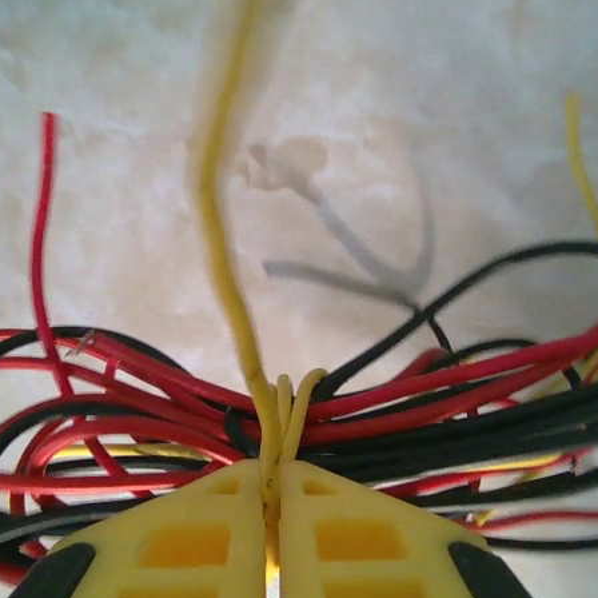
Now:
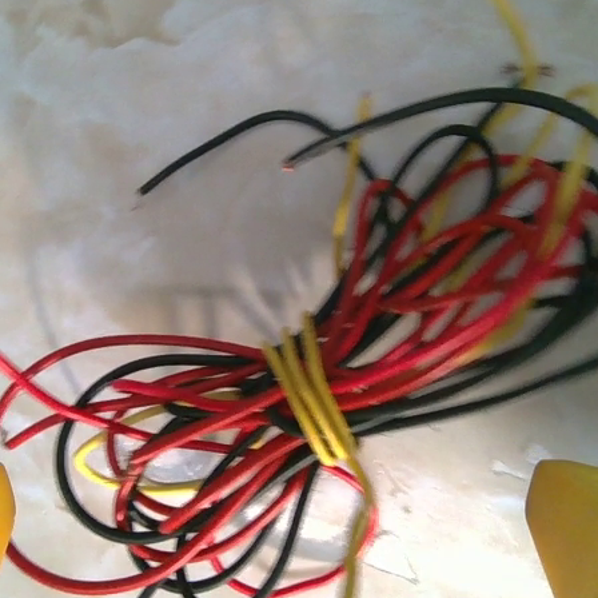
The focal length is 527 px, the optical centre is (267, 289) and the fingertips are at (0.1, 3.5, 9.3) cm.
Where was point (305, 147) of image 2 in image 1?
[403, 325]
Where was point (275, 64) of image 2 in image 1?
[403, 245]
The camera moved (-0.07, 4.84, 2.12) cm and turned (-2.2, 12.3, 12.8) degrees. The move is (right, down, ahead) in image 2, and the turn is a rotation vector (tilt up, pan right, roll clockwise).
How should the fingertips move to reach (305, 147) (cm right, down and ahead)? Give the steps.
In image 1: (403, 325)
Lens distortion: small
Corrected for the turn = (403, 325) rotated by (2.2, -12.3, -12.8) degrees = (290, 286)
Shift in y = 286 - 147 = 139 px
Pixels from centre = 286 - 289 = -3 px
Depth = (focal length · move down - pixels from centre · move ahead) / shift = (527 · 4.84 - (-3) · 2.12) / 139 = (2550.68 - (-6.36)) / 139 = 2557.04 / 139 = 18.4 cm
Right of the camera = (x - centre x) · depth / focal length = (305 - 267) · 18.4 / 527 = 1.3 cm
Down from the camera = (y - centre y) · depth / focal length = (147 - 289) · 18.4 / 527 = -5.0 cm
Offset = (right, down, depth) - fingertips = (1.3, -5.0, 18.4) - (0.1, 3.5, 9.3) = (1.2, -8.5, 9.1) cm
Between the fingers? no
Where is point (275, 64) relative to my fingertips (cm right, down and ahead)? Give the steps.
In image 1: (403, 245)
Lens distortion: small
Corrected for the turn = (403, 245) rotated by (2.2, -12.3, -12.8) degrees = (273, 210)
Shift in y = 210 - 64 = 146 px
Pixels from centre = 210 - 289 = -79 px
Depth = (focal length · move down - pixels from centre · move ahead) / shift = (527 · 4.84 - (-79) · 2.12) / 146 = (2550.68 - (-167.48)) / 146 = 2718.16 / 146 = 18.6 cm
Right of the camera = (x - centre x) · depth / focal length = (275 - 267) · 18.6 / 527 = 0.3 cm
Down from the camera = (y - centre y) · depth / focal length = (64 - 289) · 18.6 / 527 = -7.9 cm
Offset = (right, down, depth) - fingertips = (0.3, -7.9, 18.6) - (0.1, 3.5, 9.3) = (0.2, -11.4, 9.3) cm
Between the fingers? no
